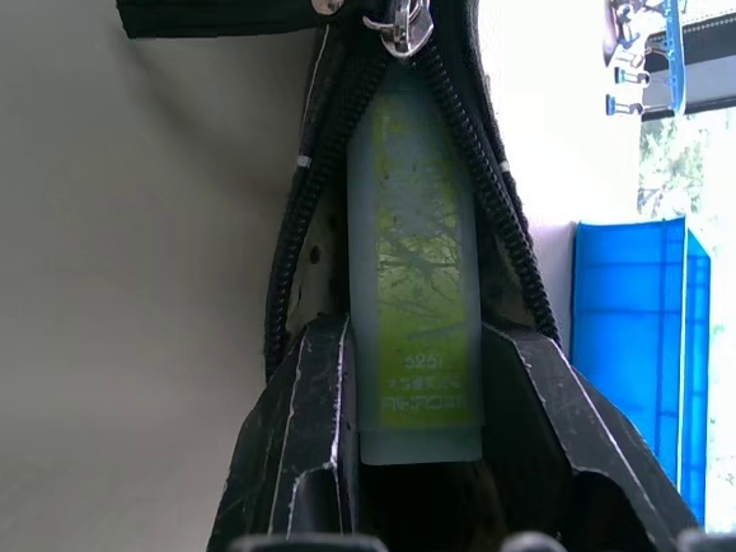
does point (619,427) sit closer to the lens than point (680,233) does
(Y/N)
Y.
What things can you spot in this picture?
black zipped pouch, frosted pale green object, blue plastic container, black gripper fingers
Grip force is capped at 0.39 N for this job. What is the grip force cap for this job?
The grip force is capped at 0.39 N.
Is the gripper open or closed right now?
It is open, with its two fingers apart.
Which is the closer of the two, point (169,59) or point (634,277)?
Point (169,59).
Of the two, the point at (411,274) and point (592,349), which is closest to the camera?
The point at (411,274).
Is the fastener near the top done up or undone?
The zip is undone below its pull, with its two sides spread apart.
What depth would a depth sensor at the camera report for point (652,269)? Use inches.
15.3 inches.
